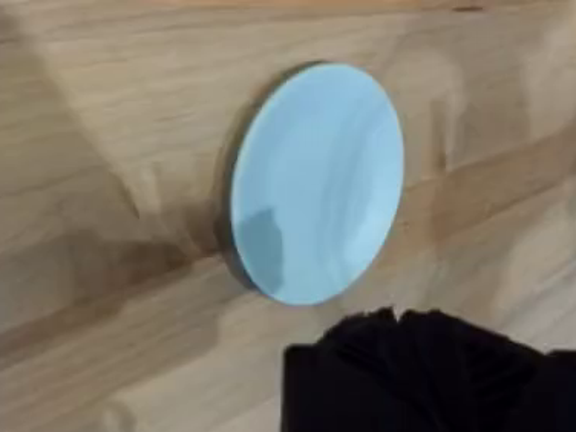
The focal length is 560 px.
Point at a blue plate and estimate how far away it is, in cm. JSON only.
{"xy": [317, 181], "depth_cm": 26.8}
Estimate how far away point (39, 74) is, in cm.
17.9
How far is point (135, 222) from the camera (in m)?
0.215
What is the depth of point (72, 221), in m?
0.199
